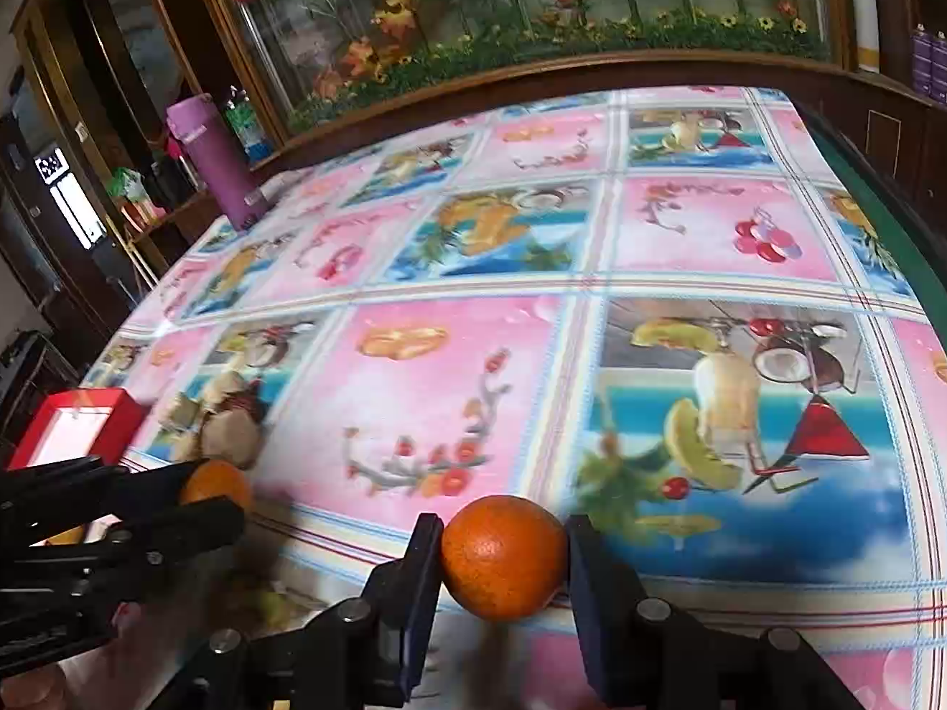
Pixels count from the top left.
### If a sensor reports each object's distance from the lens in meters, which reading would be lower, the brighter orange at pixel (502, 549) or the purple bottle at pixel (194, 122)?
The brighter orange.

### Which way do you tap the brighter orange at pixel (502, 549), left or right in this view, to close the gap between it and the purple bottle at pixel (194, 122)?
Left.

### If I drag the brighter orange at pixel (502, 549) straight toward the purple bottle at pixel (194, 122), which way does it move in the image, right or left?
Left.

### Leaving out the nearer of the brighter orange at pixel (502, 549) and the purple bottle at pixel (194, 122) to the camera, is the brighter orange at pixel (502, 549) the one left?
No.

